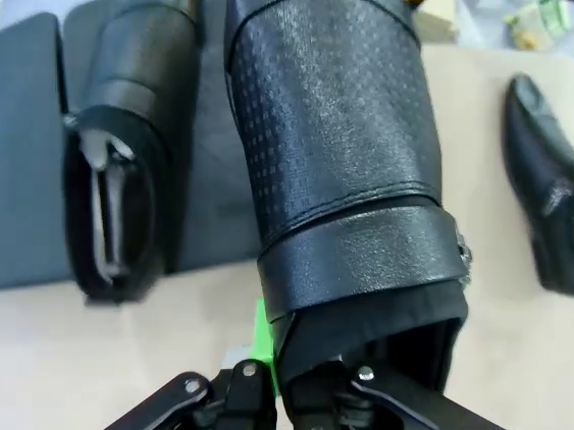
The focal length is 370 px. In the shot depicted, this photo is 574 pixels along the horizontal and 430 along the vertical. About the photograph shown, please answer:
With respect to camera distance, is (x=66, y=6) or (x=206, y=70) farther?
(x=66, y=6)

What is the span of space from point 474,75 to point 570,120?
0.174 meters

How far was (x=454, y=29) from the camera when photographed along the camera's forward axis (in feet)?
4.199

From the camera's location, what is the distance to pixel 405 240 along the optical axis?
0.326 feet

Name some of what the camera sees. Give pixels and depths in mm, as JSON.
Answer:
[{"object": "black stand", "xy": [7, 172], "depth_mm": 273}, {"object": "black shoe", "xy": [338, 163], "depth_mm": 109}]

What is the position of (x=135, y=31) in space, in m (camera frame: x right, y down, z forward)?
(-0.105, -0.128, 0.221)

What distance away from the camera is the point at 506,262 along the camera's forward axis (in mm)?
379

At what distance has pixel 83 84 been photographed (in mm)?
267

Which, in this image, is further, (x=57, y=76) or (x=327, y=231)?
(x=57, y=76)

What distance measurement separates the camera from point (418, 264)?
9.7 cm

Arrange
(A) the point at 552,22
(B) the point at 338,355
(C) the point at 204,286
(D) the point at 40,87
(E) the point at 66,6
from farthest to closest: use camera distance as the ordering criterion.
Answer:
(E) the point at 66,6 > (A) the point at 552,22 > (C) the point at 204,286 > (D) the point at 40,87 > (B) the point at 338,355

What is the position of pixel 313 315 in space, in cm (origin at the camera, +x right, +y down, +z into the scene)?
(0.8, 2.9, 10.3)

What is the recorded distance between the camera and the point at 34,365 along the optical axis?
1.097 ft

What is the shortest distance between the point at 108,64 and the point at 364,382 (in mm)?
232

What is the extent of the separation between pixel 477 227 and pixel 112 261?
36.7cm

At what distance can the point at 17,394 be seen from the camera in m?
0.327

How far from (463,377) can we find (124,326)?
0.376 m

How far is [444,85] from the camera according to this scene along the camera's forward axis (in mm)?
397
